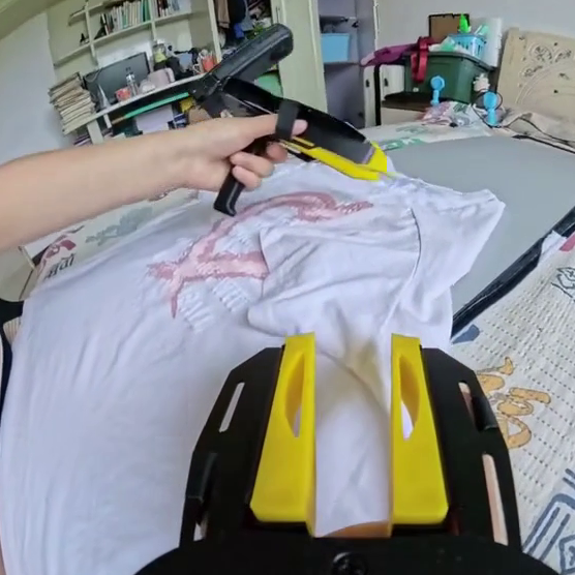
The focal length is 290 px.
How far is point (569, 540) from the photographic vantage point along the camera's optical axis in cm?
8.6

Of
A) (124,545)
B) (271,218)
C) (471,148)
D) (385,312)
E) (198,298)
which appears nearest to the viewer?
(124,545)

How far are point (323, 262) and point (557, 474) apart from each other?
0.342 meters

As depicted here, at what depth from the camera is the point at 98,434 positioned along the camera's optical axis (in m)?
0.258

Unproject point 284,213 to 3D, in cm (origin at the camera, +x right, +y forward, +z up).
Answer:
(-0.8, 52.6, 13.1)

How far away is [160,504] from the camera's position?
191 millimetres

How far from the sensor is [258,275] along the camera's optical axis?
38.6 cm

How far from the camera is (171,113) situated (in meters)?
2.821

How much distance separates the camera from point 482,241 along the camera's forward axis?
0.359 m

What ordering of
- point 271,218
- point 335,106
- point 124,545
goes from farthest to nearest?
1. point 335,106
2. point 271,218
3. point 124,545

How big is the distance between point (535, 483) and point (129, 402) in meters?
0.387

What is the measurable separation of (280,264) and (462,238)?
0.259m

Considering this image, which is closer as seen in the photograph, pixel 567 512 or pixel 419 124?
pixel 567 512

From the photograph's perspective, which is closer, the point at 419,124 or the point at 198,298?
the point at 198,298

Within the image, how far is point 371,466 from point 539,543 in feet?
0.480

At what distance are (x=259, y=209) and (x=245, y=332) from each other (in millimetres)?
326

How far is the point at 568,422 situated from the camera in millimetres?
153

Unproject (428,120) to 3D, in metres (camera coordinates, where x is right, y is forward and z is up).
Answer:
(0.740, 1.448, 1.006)

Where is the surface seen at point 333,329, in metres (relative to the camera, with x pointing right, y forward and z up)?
(0.045, 0.287, -0.041)

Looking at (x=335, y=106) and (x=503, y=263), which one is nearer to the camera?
(x=503, y=263)

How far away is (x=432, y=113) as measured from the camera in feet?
5.227

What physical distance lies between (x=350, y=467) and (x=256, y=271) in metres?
0.272

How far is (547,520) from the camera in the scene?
0.105 meters
